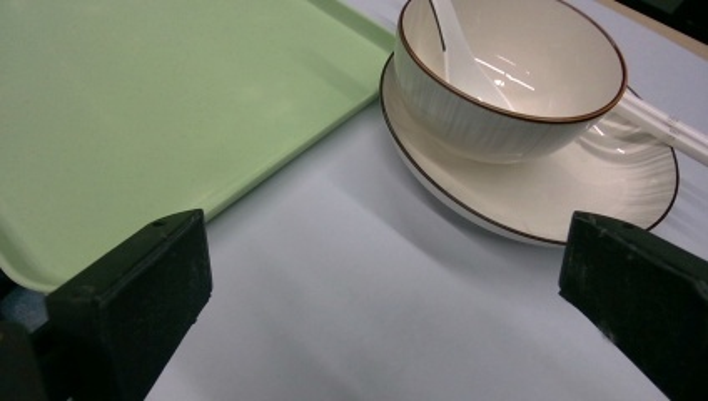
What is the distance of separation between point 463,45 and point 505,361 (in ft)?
0.56

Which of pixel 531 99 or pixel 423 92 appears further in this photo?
pixel 531 99

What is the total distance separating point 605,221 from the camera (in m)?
0.08

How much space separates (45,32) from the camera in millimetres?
243

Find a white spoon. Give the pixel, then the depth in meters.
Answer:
(461, 57), 0.210 meters

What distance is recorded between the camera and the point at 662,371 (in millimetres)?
66

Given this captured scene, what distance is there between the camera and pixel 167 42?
254mm

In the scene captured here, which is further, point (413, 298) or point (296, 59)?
point (296, 59)

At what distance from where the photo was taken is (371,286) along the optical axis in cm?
17.7

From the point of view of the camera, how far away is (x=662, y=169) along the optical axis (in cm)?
21.3

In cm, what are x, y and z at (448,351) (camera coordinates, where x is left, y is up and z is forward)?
(-4.4, -6.9, 16.5)

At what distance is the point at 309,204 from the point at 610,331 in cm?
14.7

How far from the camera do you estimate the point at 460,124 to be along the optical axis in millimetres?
169

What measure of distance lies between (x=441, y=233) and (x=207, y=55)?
0.20 metres

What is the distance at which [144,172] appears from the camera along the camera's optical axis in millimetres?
193

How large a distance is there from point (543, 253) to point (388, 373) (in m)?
0.11

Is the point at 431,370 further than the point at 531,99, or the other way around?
the point at 531,99

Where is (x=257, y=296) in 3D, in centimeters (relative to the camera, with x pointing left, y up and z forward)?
(4.4, -4.4, 16.7)
